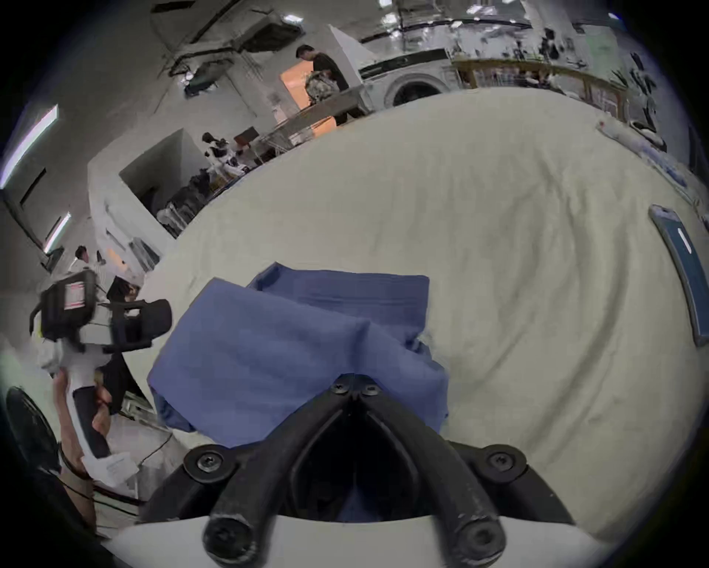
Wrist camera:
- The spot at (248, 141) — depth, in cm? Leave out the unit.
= 417.0
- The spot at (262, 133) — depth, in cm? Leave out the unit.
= 473.2
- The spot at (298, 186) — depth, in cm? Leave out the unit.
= 38.5
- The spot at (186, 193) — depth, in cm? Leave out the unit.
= 351.5
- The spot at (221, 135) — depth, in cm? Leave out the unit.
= 375.1
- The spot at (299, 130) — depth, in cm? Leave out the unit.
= 140.5
